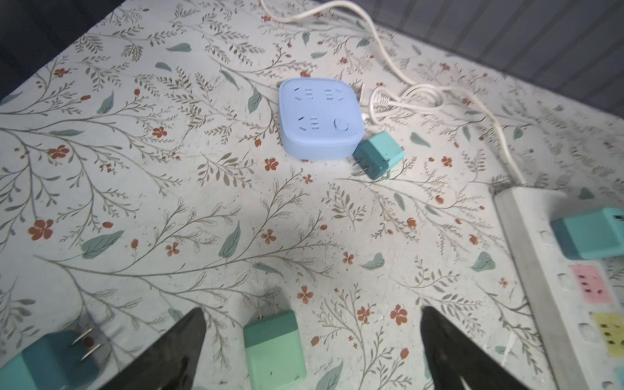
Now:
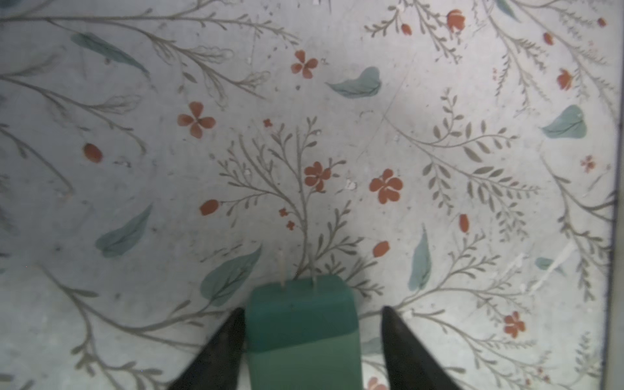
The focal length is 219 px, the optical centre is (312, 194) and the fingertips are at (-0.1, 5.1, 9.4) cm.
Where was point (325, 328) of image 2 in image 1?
out of view
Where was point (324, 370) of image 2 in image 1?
out of view
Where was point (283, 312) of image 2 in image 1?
out of view
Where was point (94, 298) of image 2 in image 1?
out of view
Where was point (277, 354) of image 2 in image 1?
out of view
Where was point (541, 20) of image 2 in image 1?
[451, 213]
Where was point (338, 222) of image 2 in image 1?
[378, 340]
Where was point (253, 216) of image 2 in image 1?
[336, 343]
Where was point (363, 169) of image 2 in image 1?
[385, 306]
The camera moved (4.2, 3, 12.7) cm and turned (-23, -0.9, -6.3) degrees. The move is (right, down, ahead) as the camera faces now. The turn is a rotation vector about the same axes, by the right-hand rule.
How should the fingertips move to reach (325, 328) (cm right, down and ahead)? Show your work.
In image 1: out of view, so can't triangulate
Depth by eye ≈ 7.9 cm
Right of the camera ≈ 0.5 cm
Down from the camera ≈ 4.5 cm
Offset = (right, down, depth) - fingertips = (0.5, 4.5, 7.9) - (-0.1, 5.1, 9.4) = (0.6, -0.6, -1.5) cm
Between the fingers? maybe
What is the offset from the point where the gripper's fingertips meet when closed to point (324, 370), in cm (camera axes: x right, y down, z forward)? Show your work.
In image 1: out of view, so can't triangulate
Depth by eye ≈ 7.8 cm
Right of the camera ≈ 0.4 cm
Down from the camera ≈ 5.8 cm
Offset = (right, down, depth) - fingertips = (0.4, 5.8, 7.8) - (-0.1, 5.1, 9.4) = (0.5, 0.7, -1.6) cm
Between the fingers? yes
